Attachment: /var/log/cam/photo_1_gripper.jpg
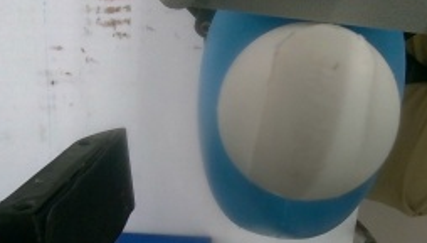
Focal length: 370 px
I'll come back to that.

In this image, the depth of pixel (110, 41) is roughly 13in.
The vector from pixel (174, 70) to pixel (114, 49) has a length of 2in.
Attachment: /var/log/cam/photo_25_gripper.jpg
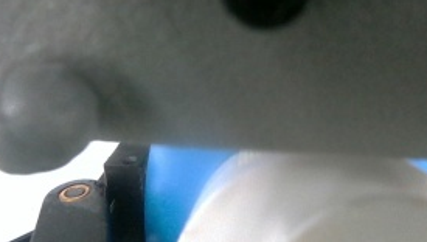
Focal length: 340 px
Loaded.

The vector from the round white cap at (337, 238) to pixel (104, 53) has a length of 2in.
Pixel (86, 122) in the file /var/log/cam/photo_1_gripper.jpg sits 14in from the camera.
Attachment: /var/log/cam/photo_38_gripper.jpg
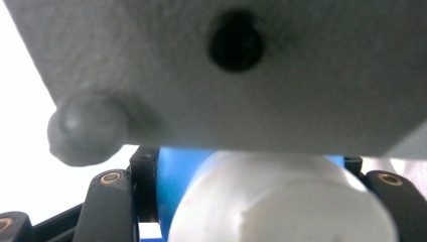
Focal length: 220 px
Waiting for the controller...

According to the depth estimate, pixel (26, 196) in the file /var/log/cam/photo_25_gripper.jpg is 12in from the camera.
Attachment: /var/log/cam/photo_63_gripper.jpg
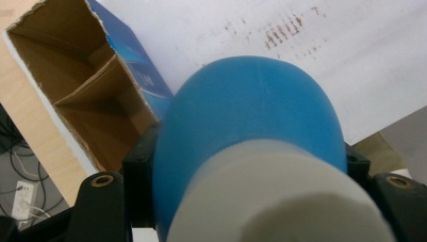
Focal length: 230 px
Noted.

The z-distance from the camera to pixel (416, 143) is 41in.
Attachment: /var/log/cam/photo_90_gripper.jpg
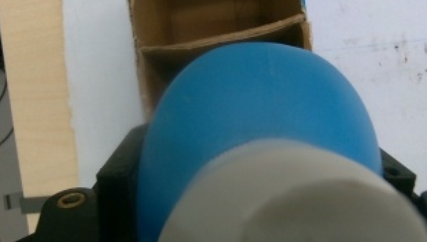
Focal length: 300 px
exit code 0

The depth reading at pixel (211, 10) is 13in.
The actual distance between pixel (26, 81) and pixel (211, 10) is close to 10in.
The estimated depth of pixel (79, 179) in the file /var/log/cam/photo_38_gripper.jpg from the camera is 12in.
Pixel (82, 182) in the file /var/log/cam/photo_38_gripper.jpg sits 12in from the camera.
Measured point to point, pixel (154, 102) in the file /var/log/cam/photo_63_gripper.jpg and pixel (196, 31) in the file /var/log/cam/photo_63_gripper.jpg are 7in apart.
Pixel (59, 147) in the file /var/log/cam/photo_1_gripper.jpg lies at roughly 14in from the camera.
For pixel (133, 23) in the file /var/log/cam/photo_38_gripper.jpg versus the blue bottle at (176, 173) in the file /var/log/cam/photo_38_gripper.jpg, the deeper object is the blue bottle at (176, 173) in the file /var/log/cam/photo_38_gripper.jpg.
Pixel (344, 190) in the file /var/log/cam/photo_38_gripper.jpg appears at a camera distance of 2in.
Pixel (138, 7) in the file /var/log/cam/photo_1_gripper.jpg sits 13in from the camera.
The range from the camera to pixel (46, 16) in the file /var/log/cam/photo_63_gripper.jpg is 11in.
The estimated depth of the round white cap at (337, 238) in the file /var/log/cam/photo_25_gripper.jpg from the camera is 2in.
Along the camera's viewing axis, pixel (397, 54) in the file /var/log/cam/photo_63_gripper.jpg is 16in out.
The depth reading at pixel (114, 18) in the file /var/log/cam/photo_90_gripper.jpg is 13in.
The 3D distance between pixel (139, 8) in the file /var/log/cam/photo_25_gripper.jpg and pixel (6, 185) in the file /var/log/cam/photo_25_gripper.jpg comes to 13in.
